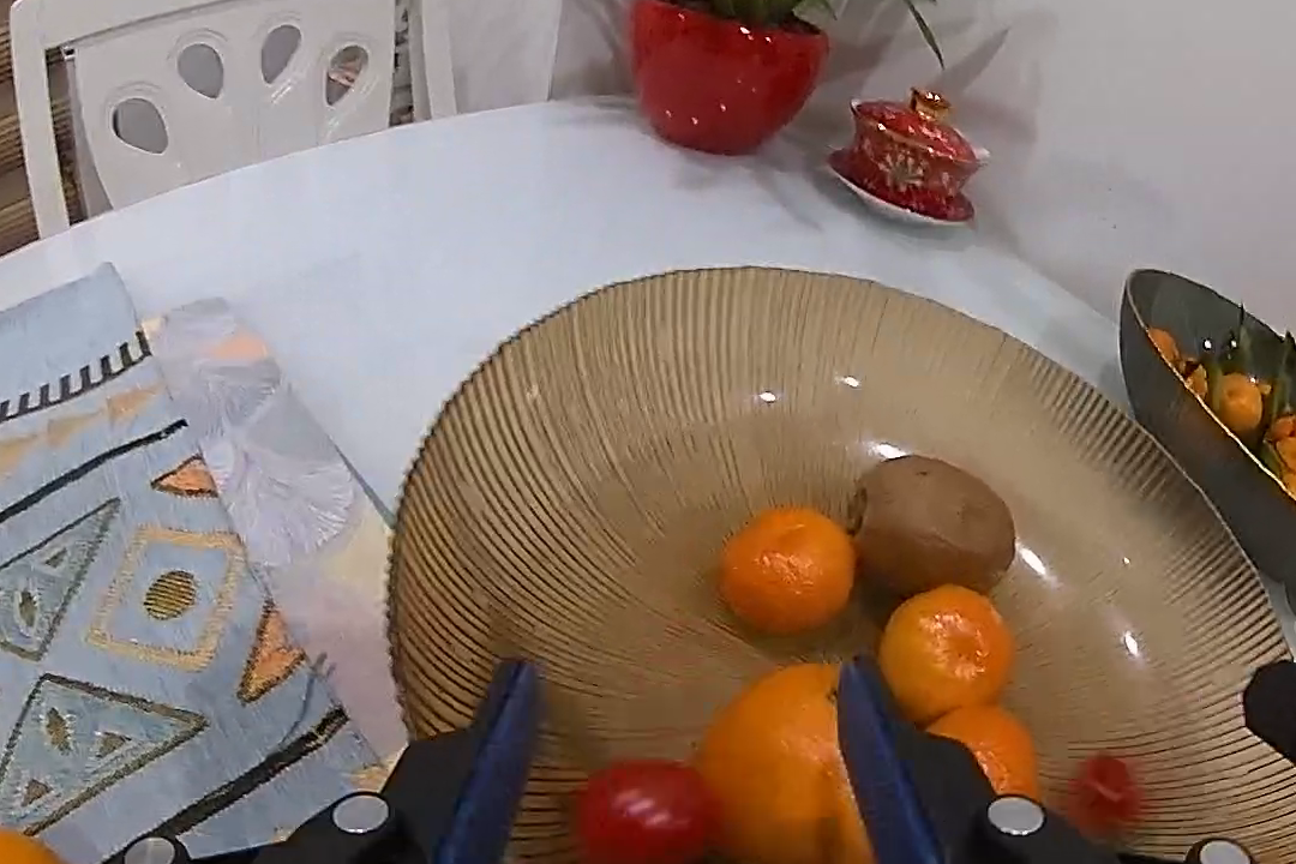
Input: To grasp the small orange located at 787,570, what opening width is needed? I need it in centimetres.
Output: Approximately 4.2 centimetres.
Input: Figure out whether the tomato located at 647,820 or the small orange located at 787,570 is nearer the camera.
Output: The tomato.
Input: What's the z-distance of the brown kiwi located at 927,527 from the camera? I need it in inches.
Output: Approximately 8.9 inches.
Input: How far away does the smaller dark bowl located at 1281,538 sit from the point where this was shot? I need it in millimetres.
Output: Approximately 267 millimetres.
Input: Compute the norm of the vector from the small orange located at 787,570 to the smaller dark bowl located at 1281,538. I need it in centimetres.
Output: Approximately 25.7 centimetres.
